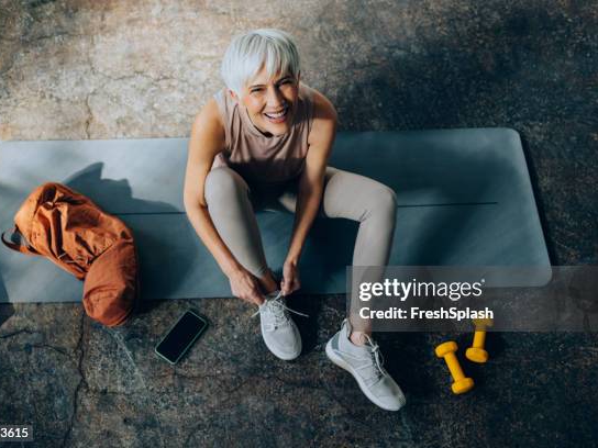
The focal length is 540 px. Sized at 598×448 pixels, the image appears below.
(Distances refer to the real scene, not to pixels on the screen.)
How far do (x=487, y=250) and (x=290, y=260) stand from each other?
2.81 ft

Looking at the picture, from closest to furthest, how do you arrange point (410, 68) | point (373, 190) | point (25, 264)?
point (373, 190), point (25, 264), point (410, 68)

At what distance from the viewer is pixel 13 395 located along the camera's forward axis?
1.99 meters

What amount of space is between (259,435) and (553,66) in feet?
7.10

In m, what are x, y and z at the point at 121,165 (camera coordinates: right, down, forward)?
(-0.78, -0.26, 2.35)

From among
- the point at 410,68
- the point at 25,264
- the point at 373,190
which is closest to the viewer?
the point at 373,190

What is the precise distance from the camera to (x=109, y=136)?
2.43m

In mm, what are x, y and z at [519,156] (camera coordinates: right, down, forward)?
(970, -298, 2402)

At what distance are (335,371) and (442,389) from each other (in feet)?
1.31

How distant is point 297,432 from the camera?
196 centimetres

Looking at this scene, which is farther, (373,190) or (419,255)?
(419,255)

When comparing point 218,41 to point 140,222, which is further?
point 218,41

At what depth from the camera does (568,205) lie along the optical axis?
7.68 feet

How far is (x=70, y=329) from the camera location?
2082 millimetres

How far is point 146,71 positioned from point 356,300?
1.51 m

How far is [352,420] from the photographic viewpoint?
1977mm

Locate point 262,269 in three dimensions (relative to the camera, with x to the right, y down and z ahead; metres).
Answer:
(-0.13, 0.16, 1.90)

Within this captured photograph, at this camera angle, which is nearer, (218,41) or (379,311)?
(379,311)

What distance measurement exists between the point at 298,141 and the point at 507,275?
41.3 inches

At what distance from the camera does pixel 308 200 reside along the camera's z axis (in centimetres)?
186

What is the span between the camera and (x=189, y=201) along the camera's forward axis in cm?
182

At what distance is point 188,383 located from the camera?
201cm

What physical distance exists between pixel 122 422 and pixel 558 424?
5.23 ft
